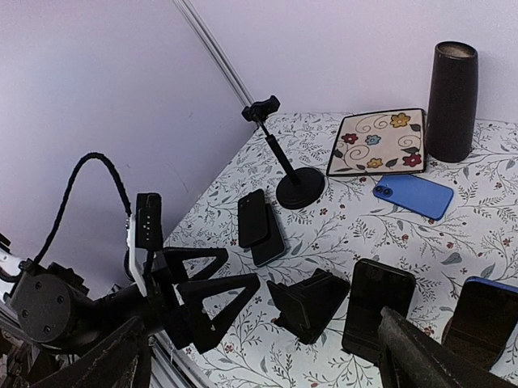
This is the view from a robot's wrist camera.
Prompt: Sideways move to line up with the black phone stand near (x=324, y=298), please. Measure in centimetres. A rough figure will do.
Response: Right 10 centimetres

Prompt: Suppose you drive the end effector forward by 9 centimetres. Would you still come up short of the black phone stand near (x=324, y=298)? Return a boolean.
Response: True

